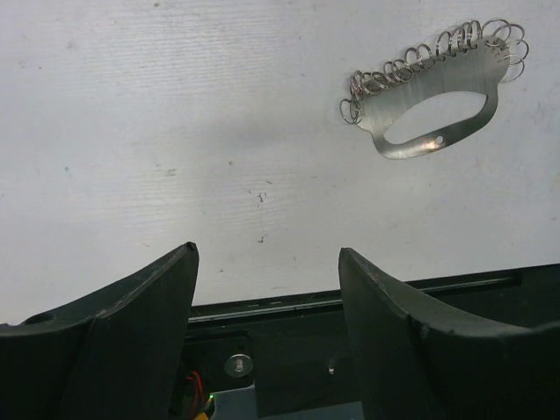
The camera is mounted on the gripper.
**In this picture, how far from the camera is the point at <307, 358> in millimetres?**
384 millimeters.

**quick q: the point at <32, 179> under 470 millimeters from the cam? Reply YES or NO.**
YES.

**Find the depth of the point at <407, 334>. (Unit: millimetres)**
70 millimeters.

**The point at <97, 273> vs the point at <420, 277>, which is nearer the lens?**
The point at <97, 273>.

**Has the point at <389, 358> got more than 40 millimeters of space between it and the camera? Reply YES or NO.**
YES.

**Report the depth value at the point at <228, 133>. (Unit: millimetres)**
300 millimeters.

